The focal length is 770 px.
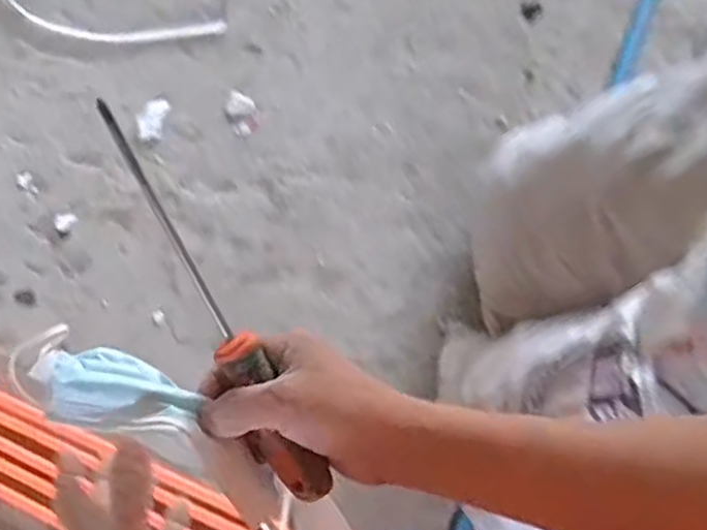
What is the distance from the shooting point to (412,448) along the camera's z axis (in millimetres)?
411

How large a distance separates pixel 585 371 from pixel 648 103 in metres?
0.383

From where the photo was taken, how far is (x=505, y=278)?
1.330 m

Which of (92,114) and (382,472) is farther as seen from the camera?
(92,114)

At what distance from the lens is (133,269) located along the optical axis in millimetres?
1390

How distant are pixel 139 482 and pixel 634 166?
3.134 ft

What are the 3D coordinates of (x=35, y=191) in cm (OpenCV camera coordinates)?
(-60.2, -14.0, 139.7)

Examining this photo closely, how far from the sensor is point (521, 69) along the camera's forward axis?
5.425 ft

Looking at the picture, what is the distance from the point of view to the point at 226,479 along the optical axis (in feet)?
1.392

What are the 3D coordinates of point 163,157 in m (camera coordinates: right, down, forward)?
(-0.365, -0.202, 1.455)

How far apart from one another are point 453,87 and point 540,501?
1.282m

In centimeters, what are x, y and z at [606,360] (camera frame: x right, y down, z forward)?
(29.5, 12.1, 100.4)

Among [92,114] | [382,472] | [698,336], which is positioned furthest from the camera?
[92,114]

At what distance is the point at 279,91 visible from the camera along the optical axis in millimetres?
1553

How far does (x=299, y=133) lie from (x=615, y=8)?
67.8 centimetres

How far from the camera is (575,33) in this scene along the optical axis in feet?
5.539

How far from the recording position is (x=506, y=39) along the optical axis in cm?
166.8

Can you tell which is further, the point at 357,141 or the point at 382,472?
the point at 357,141

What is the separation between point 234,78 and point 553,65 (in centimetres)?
62.1

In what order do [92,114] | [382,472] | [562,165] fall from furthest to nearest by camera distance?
[92,114] → [562,165] → [382,472]

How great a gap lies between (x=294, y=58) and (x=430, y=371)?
0.669 m

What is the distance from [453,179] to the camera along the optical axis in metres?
1.554

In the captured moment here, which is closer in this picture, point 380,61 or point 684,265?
point 684,265
